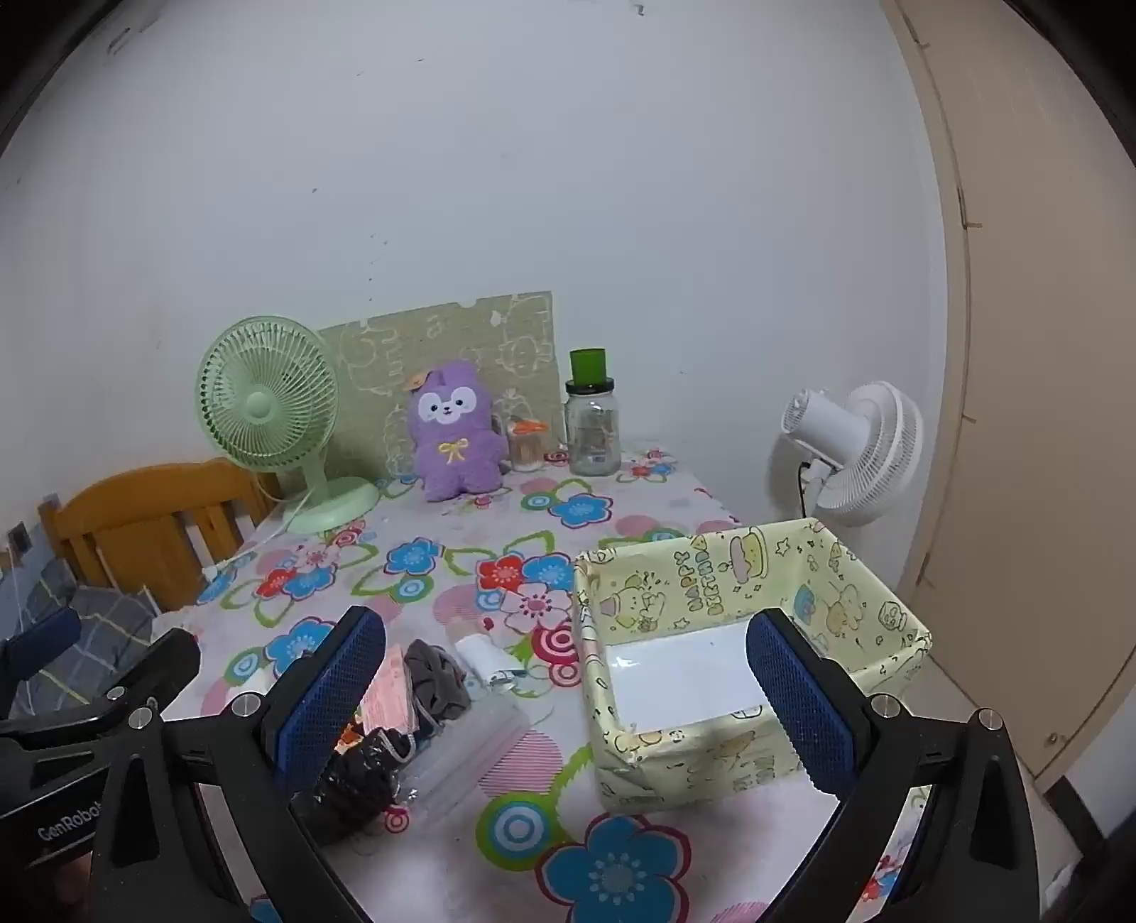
Tell me how wide the purple plush is. No need to be exact. -> approximately 0.12m
Which is the more distant of the purple plush and the green fan? -> the purple plush
